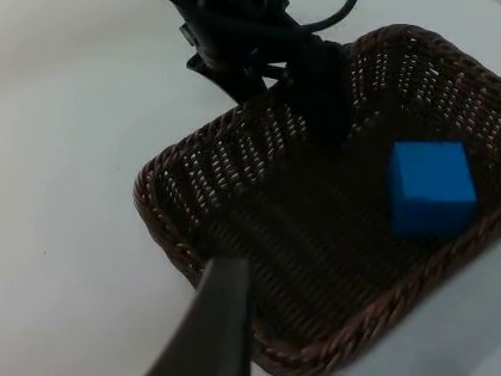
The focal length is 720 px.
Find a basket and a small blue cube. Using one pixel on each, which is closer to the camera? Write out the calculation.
Basket: pixel (243, 188), depth ≈ 57.0 cm
Small blue cube: pixel (430, 173), depth ≈ 51.2 cm
Compare the depths: 51.2 < 57.0
Answer: small blue cube
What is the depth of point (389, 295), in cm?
45.4
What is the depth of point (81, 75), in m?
0.67
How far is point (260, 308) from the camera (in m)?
0.50
